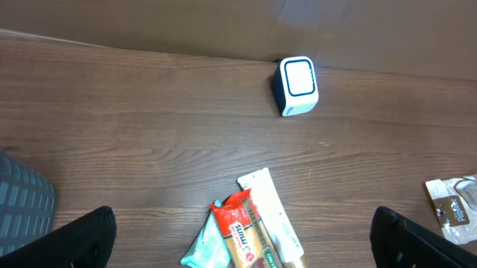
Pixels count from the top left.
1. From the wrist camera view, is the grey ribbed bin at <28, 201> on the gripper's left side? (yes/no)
Yes
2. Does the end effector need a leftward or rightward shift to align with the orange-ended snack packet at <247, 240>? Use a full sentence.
Relative to the gripper, the orange-ended snack packet at <247, 240> is on the right.
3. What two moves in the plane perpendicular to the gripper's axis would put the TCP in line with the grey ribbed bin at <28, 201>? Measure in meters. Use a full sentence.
The in-plane displacement from the gripper axis to the grey ribbed bin at <28, 201> amounts to 0.315 m left and 0.174 m down.
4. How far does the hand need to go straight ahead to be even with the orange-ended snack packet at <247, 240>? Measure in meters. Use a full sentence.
Moving straight along its axis, the tool tip reaches the level of the orange-ended snack packet at <247, 240> after 0.247 m.
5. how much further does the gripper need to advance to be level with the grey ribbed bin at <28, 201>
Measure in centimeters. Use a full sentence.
Measured along the approach axis, the fingertips are short of the grey ribbed bin at <28, 201> by 20.5 cm.
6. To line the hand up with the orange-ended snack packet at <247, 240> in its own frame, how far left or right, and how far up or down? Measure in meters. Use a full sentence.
To center the orange-ended snack packet at <247, 240> on the tool axis, the gripper moves 0.014 m right and 0.304 m down.
